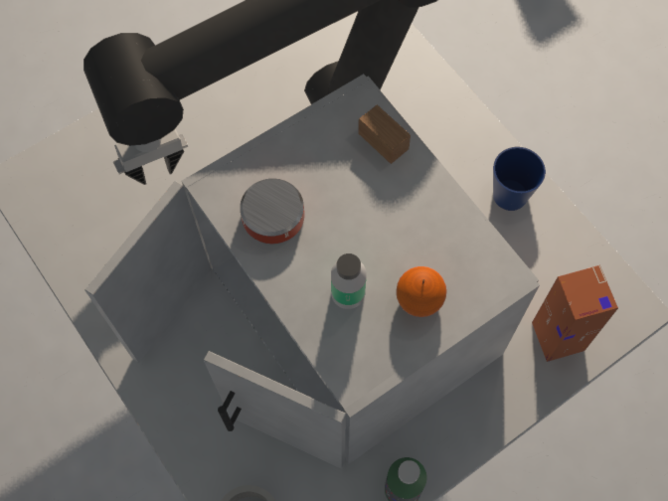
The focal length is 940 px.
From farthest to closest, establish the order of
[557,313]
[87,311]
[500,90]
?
[500,90] → [87,311] → [557,313]

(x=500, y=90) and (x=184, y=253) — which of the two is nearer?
(x=184, y=253)

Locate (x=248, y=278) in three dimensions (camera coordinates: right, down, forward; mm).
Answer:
(-142, 47, 1568)

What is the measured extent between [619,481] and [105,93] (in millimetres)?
1466

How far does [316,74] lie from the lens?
1571 millimetres

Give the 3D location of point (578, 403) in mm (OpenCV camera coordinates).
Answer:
(571, 357, 2186)

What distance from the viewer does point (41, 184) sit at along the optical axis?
165.5cm

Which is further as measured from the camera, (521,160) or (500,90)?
(500,90)

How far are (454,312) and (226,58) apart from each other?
461mm

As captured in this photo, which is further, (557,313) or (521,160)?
(521,160)

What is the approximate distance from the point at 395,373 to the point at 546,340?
0.395 m

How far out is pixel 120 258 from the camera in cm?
126.2

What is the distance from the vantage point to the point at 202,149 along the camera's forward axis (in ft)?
5.514

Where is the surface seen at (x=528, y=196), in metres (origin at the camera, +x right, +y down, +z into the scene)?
(0.325, -0.091, 1.565)

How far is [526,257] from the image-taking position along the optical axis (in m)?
1.593

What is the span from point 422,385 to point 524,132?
1329 millimetres

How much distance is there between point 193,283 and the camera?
5.078 feet

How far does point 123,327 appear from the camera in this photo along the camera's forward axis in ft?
4.562

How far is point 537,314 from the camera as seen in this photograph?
1504 millimetres

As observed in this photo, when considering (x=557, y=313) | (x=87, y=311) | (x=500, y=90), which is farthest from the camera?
(x=500, y=90)

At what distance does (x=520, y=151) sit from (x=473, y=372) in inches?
15.07

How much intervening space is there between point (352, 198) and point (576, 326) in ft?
1.253

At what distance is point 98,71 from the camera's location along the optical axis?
1.288 meters
